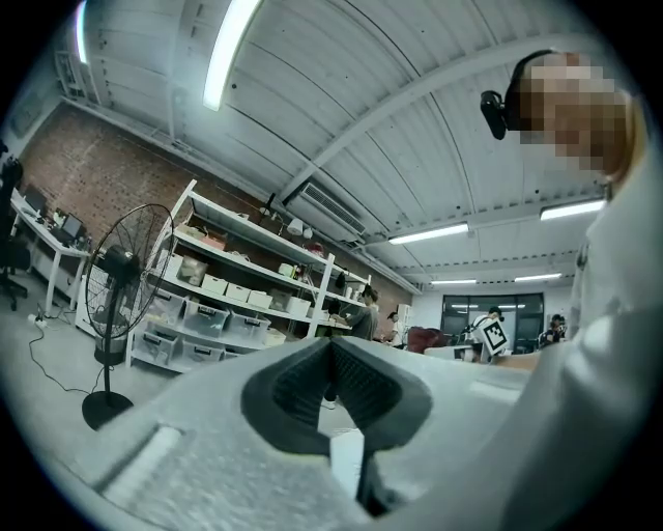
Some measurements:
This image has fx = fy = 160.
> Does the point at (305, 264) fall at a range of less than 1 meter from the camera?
no
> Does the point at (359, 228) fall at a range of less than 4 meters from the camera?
yes
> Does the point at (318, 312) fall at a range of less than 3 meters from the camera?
yes
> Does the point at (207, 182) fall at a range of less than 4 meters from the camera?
yes
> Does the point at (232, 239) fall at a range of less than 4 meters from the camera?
yes
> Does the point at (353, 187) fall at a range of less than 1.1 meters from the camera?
no
